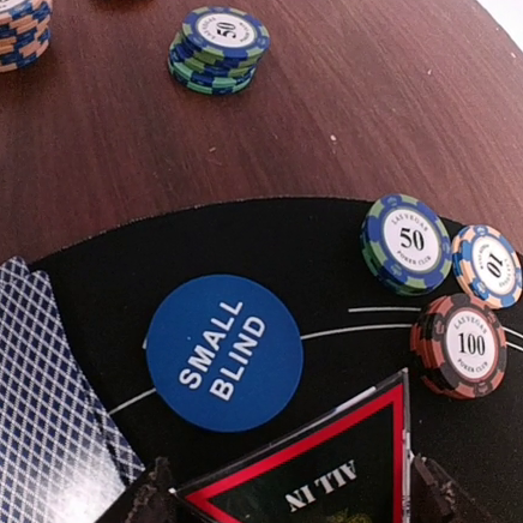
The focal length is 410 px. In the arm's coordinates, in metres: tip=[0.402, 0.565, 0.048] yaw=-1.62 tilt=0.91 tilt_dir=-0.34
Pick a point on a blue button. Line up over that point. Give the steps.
Blue button: pixel (226, 359)
Going straight down, the gripper lands at: (293, 484)
Offset right in the image ≈ -0.015 m
Offset up in the image ≈ 0.035 m
Image right, in the arm's axes = (cos(yaw), sin(yaw)) = (cos(-1.62), sin(-1.62)) = (-0.049, -0.999)
Image up, in the arm's axes = (-sin(yaw), cos(yaw)) = (0.999, -0.049)
Move = offset right * image right + offset up * image up = -0.015 * (-0.049, -0.999) + 0.035 * (0.999, -0.049) = (0.036, 0.013) m
Target = tip + move = (0.402, 0.565) + (0.036, 0.013) = (0.438, 0.578) m
Distance to move = sqrt(0.036^2 + 0.013^2) = 0.038 m
Lined up to begin with (within 0.02 m)? 0.038 >= 0.02, so no
